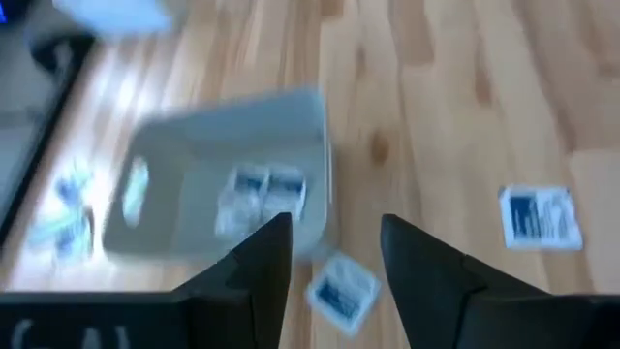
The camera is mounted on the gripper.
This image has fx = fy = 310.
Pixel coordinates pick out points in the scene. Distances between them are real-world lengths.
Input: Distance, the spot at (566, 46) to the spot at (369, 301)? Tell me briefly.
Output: Just about 31.7 cm.
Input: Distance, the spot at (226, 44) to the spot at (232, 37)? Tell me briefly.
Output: Just about 1.5 cm.
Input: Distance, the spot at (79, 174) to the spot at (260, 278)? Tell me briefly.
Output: Just about 46.3 cm.
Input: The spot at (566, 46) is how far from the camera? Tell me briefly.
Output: Estimated at 31.1 cm.
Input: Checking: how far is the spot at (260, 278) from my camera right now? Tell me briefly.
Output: Close to 6.3 cm.
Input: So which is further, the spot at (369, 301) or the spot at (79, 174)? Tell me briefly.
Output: The spot at (79, 174) is deeper.
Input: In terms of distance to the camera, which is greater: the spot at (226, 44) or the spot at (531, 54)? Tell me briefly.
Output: The spot at (226, 44) is further.
